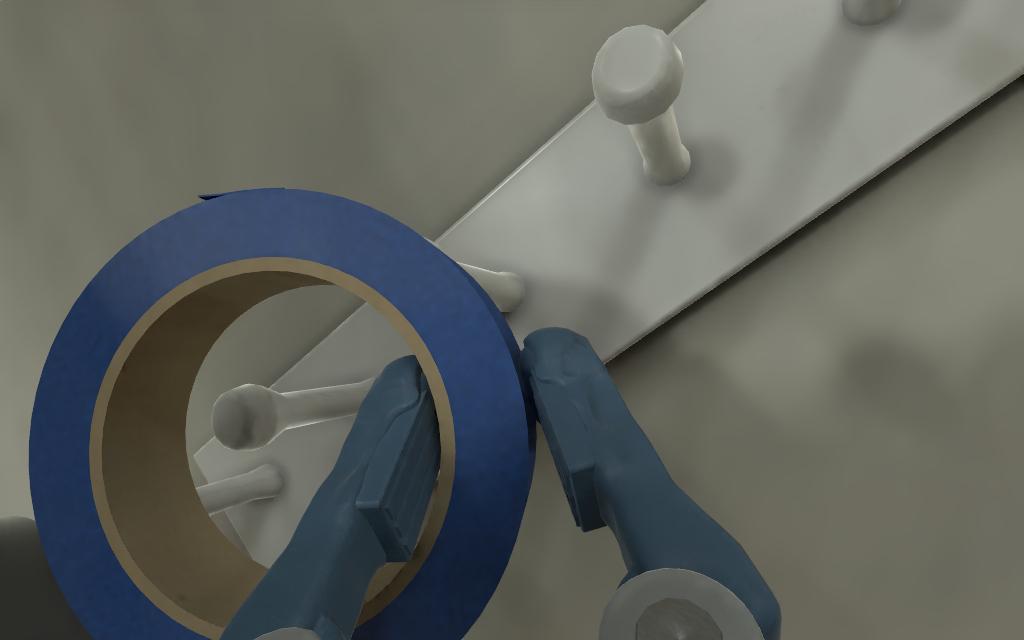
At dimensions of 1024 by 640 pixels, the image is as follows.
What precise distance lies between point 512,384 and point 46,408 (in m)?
0.10

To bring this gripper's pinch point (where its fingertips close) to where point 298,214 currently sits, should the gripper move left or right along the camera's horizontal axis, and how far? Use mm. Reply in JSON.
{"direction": "left", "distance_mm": 40}

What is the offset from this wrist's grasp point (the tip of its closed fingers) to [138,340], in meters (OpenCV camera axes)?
(-0.080, -0.010, -0.003)

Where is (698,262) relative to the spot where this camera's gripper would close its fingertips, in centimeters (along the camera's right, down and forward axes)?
(7.8, -3.7, 8.0)

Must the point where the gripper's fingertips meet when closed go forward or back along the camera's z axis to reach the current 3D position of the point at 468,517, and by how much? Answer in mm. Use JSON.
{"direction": "back", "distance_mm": 18}

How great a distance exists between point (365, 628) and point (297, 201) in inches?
3.55

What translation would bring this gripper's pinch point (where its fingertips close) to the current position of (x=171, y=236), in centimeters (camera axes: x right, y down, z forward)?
(-7.0, -3.3, -0.7)

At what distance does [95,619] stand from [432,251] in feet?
0.35

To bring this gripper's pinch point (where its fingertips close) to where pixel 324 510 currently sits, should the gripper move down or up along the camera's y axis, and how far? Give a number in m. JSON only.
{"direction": "down", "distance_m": 0.018}

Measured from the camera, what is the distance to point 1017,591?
0.635ft

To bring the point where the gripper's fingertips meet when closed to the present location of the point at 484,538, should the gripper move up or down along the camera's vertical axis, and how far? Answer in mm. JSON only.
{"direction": "down", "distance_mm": 29}

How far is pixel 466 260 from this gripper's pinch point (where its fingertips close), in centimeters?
11.9

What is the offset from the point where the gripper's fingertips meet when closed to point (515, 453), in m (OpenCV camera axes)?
(0.006, 0.012, -0.018)

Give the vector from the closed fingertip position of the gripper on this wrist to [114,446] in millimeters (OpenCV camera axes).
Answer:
(-84, 14, -5)

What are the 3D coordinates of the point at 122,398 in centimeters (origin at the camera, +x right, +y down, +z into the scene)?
(-8.8, 1.8, 11.8)

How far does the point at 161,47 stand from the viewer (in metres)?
0.30

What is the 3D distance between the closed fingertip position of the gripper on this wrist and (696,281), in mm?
116

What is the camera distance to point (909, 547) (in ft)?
0.67

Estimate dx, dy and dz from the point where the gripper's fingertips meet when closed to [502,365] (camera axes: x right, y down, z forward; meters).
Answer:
(0.004, -0.005, -0.017)

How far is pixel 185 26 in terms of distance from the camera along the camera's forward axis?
0.979ft
